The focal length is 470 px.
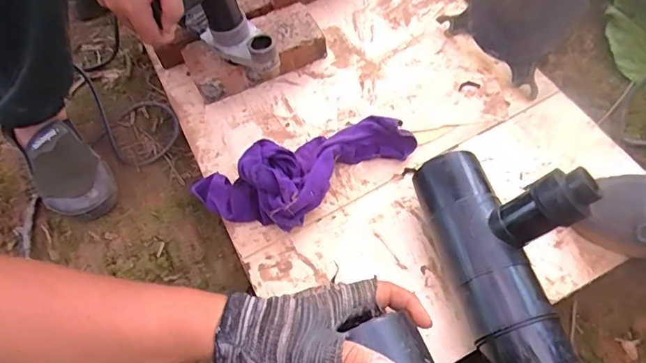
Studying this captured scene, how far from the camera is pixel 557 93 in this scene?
0.71m

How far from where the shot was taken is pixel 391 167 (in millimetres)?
689

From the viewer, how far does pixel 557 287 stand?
0.58 meters

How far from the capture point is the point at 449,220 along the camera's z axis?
55.0 cm

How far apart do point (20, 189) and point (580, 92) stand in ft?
2.99

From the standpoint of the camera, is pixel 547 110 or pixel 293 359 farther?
pixel 547 110

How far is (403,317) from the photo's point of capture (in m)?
0.35

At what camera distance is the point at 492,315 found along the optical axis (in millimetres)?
493

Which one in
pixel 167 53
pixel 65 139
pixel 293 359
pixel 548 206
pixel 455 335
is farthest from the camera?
pixel 167 53

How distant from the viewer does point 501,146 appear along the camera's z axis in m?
0.68

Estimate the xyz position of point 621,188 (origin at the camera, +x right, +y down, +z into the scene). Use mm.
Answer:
(369, 8, 578)

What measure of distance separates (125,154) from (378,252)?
1.534 ft

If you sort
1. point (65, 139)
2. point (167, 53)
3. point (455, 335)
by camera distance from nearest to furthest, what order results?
point (455, 335) < point (65, 139) < point (167, 53)

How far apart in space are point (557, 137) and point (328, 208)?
1.143 feet

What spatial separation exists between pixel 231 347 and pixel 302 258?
0.995 ft

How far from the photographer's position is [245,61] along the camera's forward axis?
0.70m

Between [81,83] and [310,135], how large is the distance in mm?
458

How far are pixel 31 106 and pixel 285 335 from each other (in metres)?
0.55

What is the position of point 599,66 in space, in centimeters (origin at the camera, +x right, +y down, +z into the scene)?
(43.3, -17.9, 73.2)

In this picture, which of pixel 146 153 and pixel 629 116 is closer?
pixel 629 116

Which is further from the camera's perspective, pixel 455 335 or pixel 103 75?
pixel 103 75

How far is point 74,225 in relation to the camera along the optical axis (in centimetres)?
74.4

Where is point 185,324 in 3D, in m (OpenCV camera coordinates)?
(-0.097, 0.101, 0.329)
